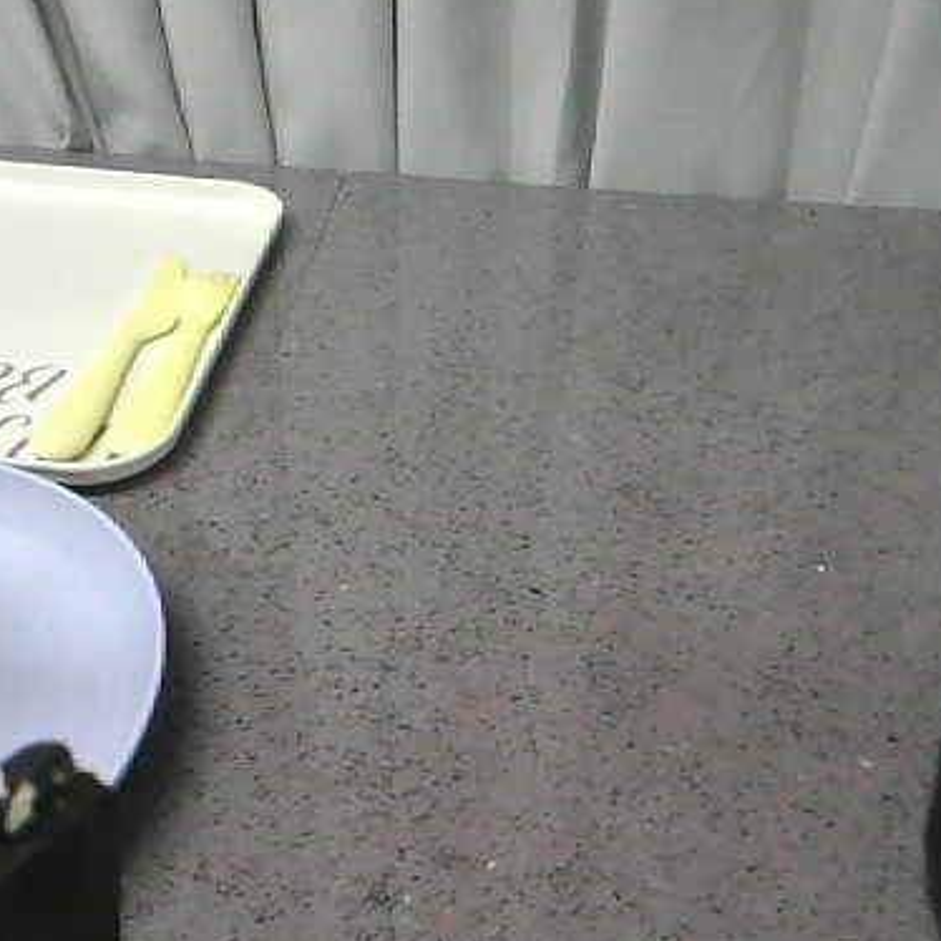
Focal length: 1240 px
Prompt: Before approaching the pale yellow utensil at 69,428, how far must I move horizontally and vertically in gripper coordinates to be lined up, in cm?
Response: It's 17.2 cm left and 8.2 cm down in the gripper's frame.

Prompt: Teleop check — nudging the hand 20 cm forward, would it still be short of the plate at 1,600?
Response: yep

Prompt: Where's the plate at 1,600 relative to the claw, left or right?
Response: Left!

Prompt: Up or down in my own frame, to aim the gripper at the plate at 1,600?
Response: In the tool frame, pointing straight at the plate at 1,600 requires the gripper to move down.

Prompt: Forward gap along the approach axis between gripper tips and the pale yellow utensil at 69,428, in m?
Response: 0.370 m.

